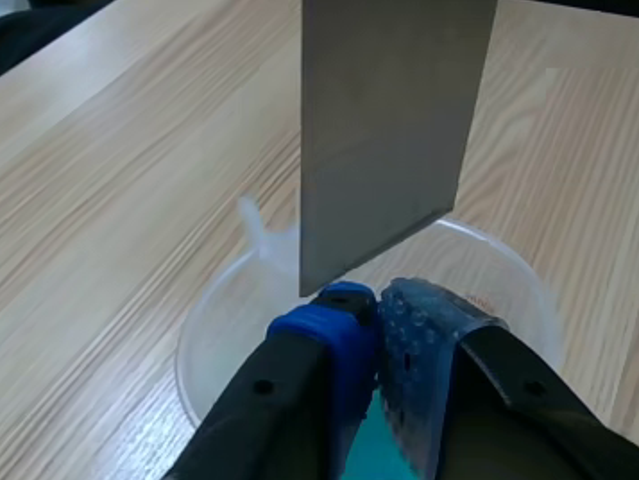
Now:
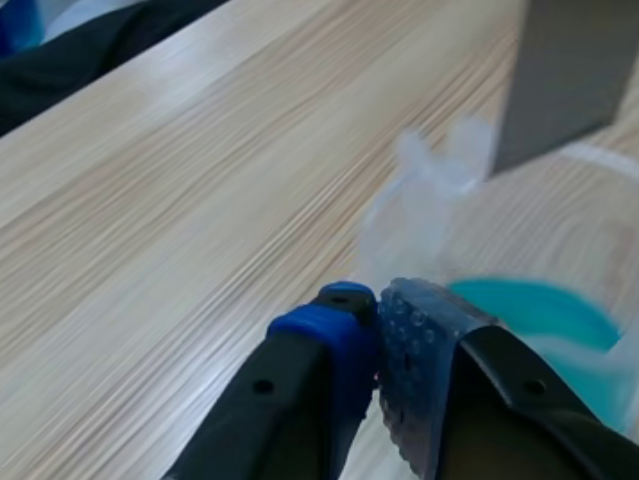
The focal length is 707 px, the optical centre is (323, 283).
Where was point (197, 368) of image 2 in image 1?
[42, 469]
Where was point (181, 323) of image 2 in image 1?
[25, 415]
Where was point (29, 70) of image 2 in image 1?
out of view
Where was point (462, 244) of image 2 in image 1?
hidden
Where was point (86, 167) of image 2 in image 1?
out of view
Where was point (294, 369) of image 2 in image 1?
on the gripper
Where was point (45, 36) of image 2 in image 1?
out of view
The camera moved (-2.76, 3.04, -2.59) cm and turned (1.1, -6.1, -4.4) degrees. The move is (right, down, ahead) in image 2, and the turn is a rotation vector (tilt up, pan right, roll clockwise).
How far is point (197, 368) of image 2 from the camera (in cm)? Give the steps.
In image 1: (42, 469)
Lens distortion: small
Without the rotation = (42, 469) rotated by (-1.1, 6.1, 4.4) degrees = (111, 458)
Shift in y = 458 - 368 = 90 px
Pixels from centre = 458 - 283 = 175 px
Depth = (focal length × move down - pixels from centre × move ahead) / shift = (707 × 3.04 - 175 × (-2.59)) / 90 = (2149.28 - (-453.25)) / 90 = 2602.53 / 90 = 28.9 cm
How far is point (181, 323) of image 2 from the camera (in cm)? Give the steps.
In image 1: (25, 415)
Lens distortion: small
Without the rotation = (25, 415) rotated by (-1.1, 6.1, 4.4) degrees = (100, 404)
Shift in x = 100 - 181 = -81 px
Pixels from centre = 100 - 323 = -223 px
Depth = (focal length × move right - pixels from centre × move ahead) / shift = (707 × (-2.76) - (-223) × (-2.59)) / (-81) = (-1951.32 - 577.57) / (-81) = -2528.89 / (-81) = 31.2 cm
